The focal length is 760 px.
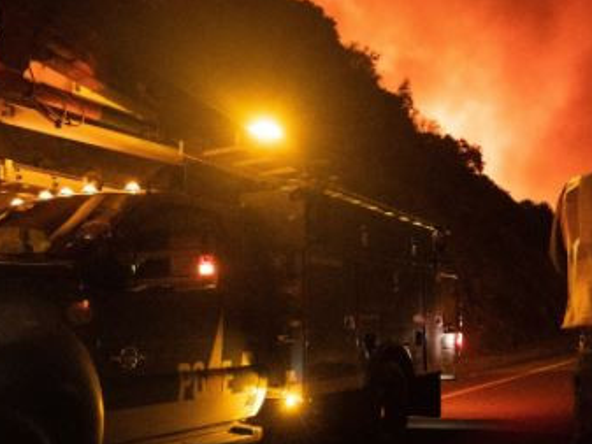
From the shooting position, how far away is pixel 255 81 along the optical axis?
115ft

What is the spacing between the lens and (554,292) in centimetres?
5068

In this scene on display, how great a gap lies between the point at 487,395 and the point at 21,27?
29.6 feet

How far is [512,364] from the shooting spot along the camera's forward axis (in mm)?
20612

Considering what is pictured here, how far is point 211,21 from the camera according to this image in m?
33.3

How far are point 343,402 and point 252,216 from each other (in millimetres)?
2035

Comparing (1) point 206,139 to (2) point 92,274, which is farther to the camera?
(1) point 206,139

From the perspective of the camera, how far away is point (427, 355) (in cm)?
903

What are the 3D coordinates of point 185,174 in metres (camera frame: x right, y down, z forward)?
(-1.13, -0.48, 8.49)

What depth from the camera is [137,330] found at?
488 cm

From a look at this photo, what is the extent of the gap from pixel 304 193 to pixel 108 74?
220cm

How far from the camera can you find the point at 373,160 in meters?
36.7

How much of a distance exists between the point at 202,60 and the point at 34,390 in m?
28.5

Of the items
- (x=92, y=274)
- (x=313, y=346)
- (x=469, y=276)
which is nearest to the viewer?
(x=92, y=274)

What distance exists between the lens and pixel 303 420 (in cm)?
651

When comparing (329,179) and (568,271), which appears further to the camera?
(329,179)

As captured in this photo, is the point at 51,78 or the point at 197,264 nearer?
the point at 197,264

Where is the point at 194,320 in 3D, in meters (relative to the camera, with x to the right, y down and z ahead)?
(-0.67, 0.68, 5.34)

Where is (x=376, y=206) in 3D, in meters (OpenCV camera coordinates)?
(0.87, -0.17, 8.15)

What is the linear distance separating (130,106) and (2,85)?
1460 millimetres

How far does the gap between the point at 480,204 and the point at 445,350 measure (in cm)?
3790

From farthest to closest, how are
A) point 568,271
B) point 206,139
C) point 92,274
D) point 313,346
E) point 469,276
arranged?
point 469,276 → point 206,139 → point 313,346 → point 92,274 → point 568,271

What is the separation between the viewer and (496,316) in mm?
30515
